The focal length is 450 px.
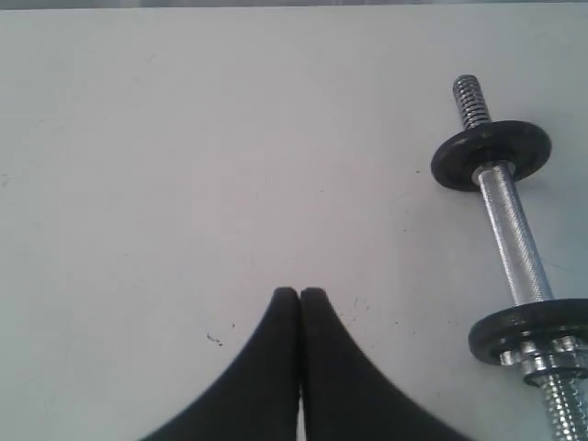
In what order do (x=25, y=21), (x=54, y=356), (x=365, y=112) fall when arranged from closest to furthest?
(x=54, y=356), (x=365, y=112), (x=25, y=21)

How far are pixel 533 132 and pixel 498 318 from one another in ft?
0.496

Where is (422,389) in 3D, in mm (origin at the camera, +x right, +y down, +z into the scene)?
(86, 125, 302)

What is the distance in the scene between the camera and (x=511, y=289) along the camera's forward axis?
12.73 inches

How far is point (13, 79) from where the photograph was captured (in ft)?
1.648

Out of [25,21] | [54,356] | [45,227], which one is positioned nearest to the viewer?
[54,356]

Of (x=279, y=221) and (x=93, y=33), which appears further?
(x=93, y=33)

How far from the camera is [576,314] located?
10.26 inches

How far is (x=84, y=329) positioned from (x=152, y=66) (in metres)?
0.317

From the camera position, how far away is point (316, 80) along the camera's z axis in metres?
0.508

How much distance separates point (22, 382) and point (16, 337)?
3.4 centimetres

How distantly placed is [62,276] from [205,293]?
0.366ft

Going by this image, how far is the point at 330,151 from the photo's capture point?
440mm

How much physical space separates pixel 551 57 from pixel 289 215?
15.04 inches

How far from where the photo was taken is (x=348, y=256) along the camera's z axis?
365 mm

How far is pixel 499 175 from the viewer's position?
36.0 cm

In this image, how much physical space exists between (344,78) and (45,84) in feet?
1.079

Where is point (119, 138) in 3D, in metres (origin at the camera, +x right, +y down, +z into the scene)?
(-0.169, -0.061, 0.446)

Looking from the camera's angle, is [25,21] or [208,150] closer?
[208,150]

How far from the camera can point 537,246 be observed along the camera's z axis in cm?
37.6

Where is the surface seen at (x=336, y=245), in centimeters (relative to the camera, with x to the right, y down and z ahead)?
(3.7, 3.8, 37.2)

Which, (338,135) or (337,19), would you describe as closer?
(338,135)

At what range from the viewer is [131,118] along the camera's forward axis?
0.466 meters
